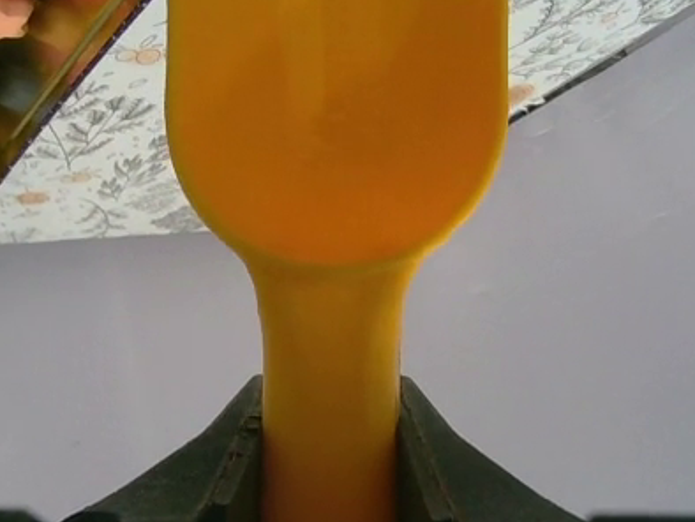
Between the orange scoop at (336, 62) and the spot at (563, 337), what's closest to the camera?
The orange scoop at (336, 62).
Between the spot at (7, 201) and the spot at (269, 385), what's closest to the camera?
The spot at (269, 385).
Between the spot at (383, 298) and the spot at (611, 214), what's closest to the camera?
The spot at (383, 298).
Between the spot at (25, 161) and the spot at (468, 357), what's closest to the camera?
The spot at (25, 161).
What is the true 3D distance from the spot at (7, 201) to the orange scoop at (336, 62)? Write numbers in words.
Three hundred ninety-two millimetres.
